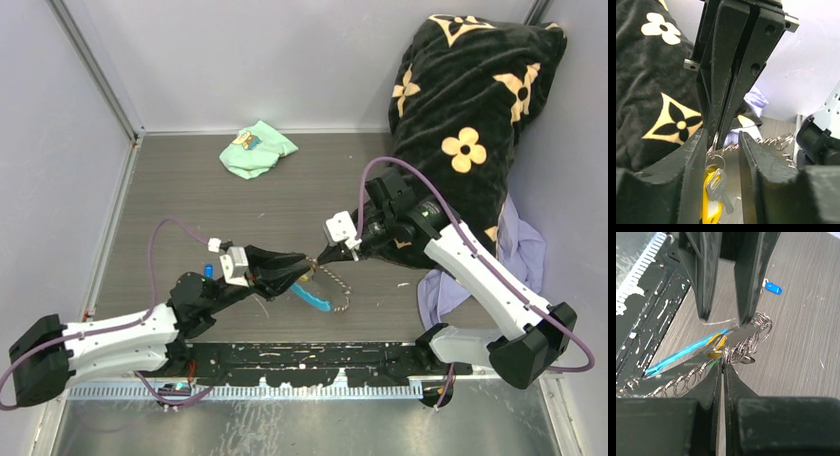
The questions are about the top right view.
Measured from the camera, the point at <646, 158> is 45.8 cm away.
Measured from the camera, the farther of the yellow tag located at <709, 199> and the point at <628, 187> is the yellow tag located at <709, 199>.
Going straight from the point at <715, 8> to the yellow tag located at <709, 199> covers 15.0 cm.
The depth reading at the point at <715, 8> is 16.6 cm.
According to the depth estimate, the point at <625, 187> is 3.5 cm from the camera.
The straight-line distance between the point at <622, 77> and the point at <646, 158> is 19.1 cm.
